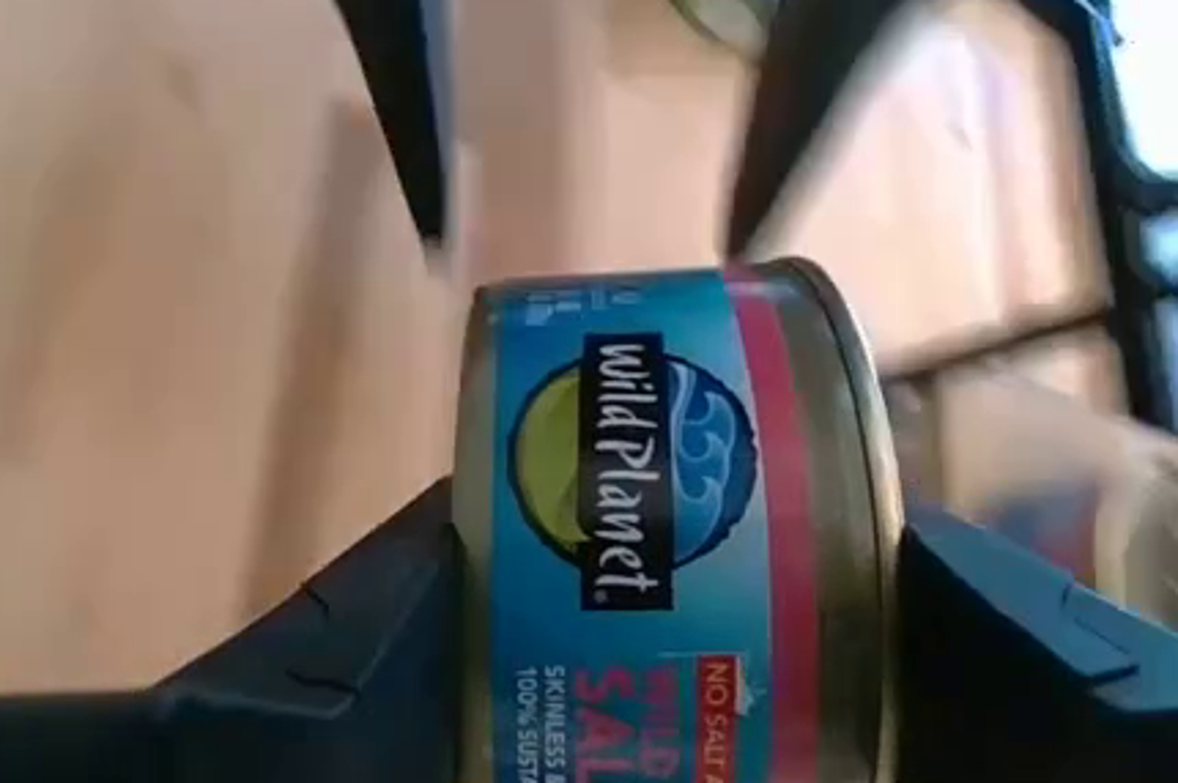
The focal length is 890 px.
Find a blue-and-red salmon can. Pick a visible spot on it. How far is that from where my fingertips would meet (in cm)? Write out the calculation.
Where the fingertips would meet: at (675, 508), depth ≈ 10.9 cm
Blue-and-red salmon can: at (680, 584), depth ≈ 8.2 cm
Ahead = object depth - fingertip depth = 8.2 - 10.9 = -2.7 cm
Right of the fingertips ≈ -0.2 cm
Down from the fingertips ≈ 0.2 cm
Distance = sqrt(ahead^2 + right^2 + down^2) = sqrt((-2.7)^2 + (-0.2)^2 + 0.2^2) = 2.7 cm
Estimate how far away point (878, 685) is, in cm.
8.4
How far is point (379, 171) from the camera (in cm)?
25.2
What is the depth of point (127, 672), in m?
0.187
